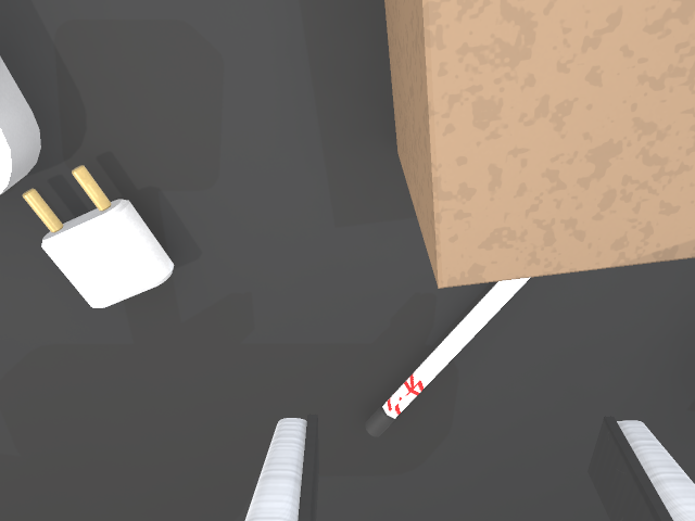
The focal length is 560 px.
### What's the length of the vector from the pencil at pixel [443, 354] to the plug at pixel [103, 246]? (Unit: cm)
12.7 cm.

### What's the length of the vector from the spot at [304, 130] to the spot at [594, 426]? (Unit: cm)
18.2 cm.

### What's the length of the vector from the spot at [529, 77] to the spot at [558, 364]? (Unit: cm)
16.6 cm.

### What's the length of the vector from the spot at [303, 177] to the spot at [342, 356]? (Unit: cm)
7.8 cm.

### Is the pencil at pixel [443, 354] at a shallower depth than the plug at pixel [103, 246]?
No.

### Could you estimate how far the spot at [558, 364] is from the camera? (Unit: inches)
9.0 in.

